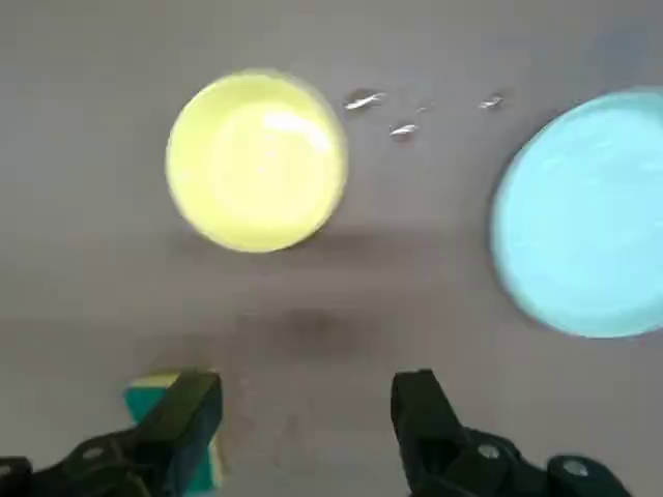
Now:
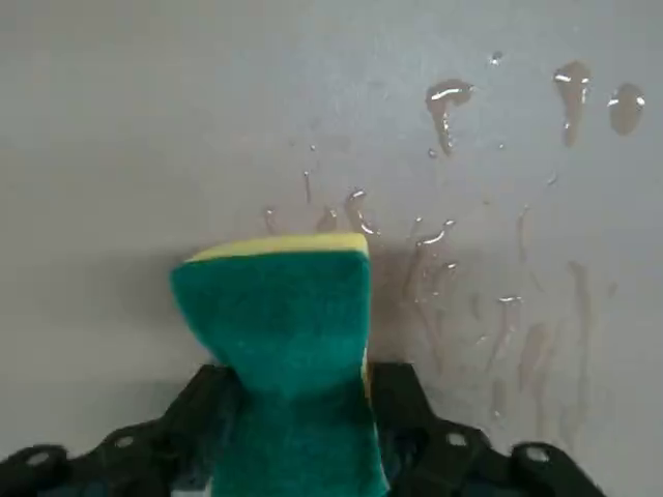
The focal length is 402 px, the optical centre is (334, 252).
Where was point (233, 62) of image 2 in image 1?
[147, 300]
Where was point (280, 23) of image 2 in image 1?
[166, 285]
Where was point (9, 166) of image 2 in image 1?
[47, 338]
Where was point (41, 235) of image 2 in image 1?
[61, 368]
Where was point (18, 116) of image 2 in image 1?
[51, 318]
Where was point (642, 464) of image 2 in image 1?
[338, 471]
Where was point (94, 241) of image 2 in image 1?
[86, 371]
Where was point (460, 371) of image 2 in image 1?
[254, 430]
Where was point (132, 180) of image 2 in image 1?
[103, 346]
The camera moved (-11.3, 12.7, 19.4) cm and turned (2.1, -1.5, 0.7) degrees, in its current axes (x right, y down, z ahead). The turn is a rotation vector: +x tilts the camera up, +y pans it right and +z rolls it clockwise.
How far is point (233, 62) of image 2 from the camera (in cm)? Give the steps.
In image 1: (147, 300)
Lens distortion: small
Corrected for the turn = (147, 300) rotated by (-2.1, 1.5, -0.7) degrees = (159, 317)
Shift in y = 317 - 62 = 255 px
Pixels from centre = 317 - 252 = 65 px
Depth = (focal length * move down - pixels from centre * move ahead) / shift = (402 * 12.7 - 65 * 19.4) / 255 = (5105.4 - 1261) / 255 = 3844.4 / 255 = 15.1 cm
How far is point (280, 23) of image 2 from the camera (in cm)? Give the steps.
In image 1: (166, 285)
Lens distortion: small
Corrected for the turn = (166, 285) rotated by (-2.1, 1.5, -0.7) degrees = (178, 301)
Shift in y = 301 - 23 = 278 px
Pixels from centre = 301 - 252 = 49 px
Depth = (focal length * move down - pixels from centre * move ahead) / shift = (402 * 12.7 - 49 * 19.4) / 278 = (5105.4 - 950.6) / 278 = 4154.8 / 278 = 14.9 cm
